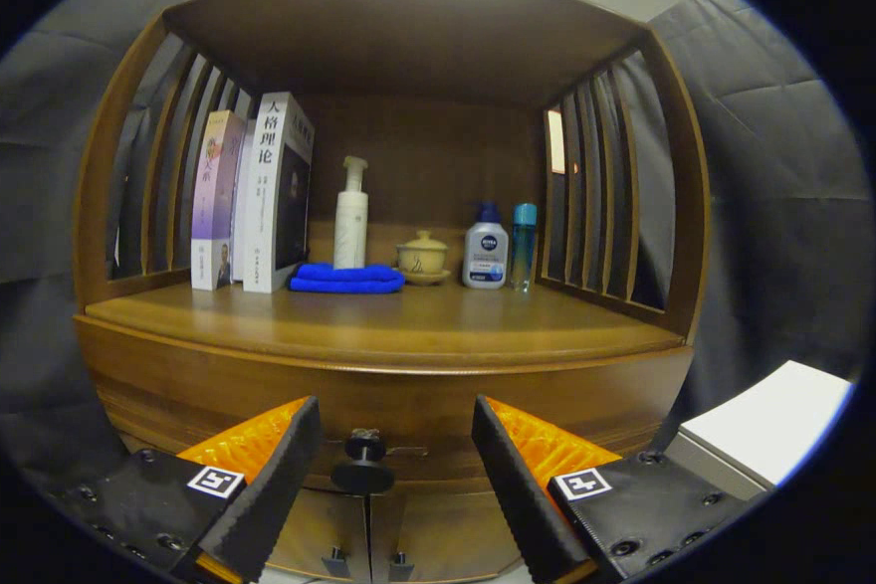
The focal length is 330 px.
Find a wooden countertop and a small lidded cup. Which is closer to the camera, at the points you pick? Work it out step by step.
Wooden countertop: pixel (379, 320), depth ≈ 26.2 cm
Small lidded cup: pixel (422, 259), depth ≈ 43.6 cm
Depths: 26.2 < 43.6
Answer: wooden countertop
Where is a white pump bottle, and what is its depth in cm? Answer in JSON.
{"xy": [350, 217], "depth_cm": 41.6}
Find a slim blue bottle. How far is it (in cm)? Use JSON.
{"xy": [525, 245], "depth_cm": 44.7}
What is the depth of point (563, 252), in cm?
43.9
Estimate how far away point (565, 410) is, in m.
0.188
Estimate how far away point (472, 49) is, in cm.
32.0
